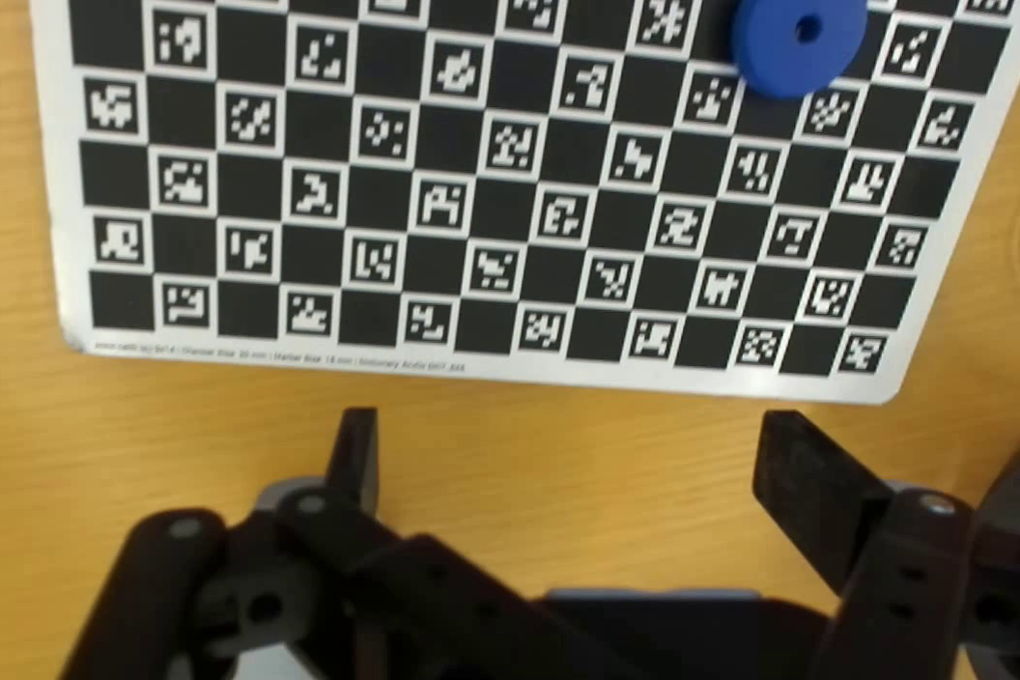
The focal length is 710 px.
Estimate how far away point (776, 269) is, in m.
0.244
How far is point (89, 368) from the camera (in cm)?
24.6
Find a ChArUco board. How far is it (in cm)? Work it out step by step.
Position in the image: (511, 179)
Edge pixels: (47, 194), (974, 194)
Span in pixels = 974 − 47 = 927 px
True span ≈ 30.0 cm
Depth = focal length × true span / span in pixels = 710 × 30.0 / 927 = 23.0 cm
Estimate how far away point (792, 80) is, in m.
0.210
